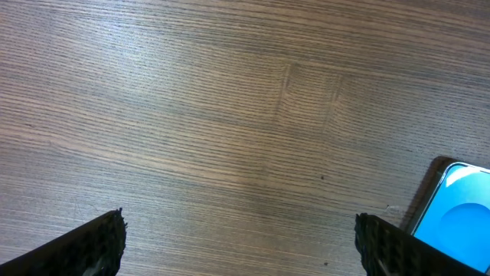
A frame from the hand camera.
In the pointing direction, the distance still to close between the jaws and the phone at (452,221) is 72 mm.
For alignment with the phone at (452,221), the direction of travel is right.
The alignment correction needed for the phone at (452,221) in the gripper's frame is 161 mm right and 69 mm down.
